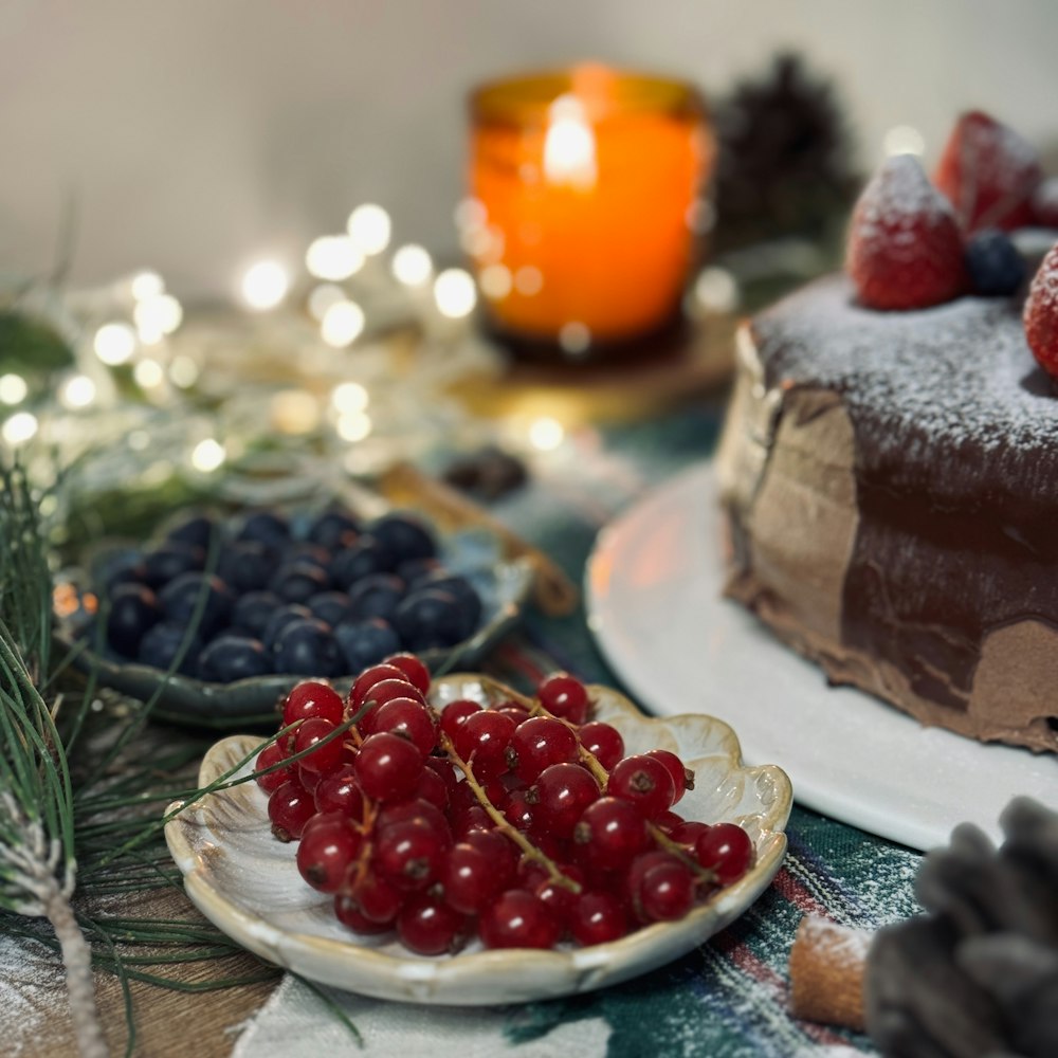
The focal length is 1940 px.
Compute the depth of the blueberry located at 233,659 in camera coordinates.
about 0.433 m

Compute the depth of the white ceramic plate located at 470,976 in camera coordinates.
about 0.337 m

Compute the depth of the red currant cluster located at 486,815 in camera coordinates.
about 0.366 m

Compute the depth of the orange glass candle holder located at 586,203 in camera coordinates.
about 0.603 m

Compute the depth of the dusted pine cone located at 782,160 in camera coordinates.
about 0.711 m

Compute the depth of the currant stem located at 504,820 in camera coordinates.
about 0.358 m

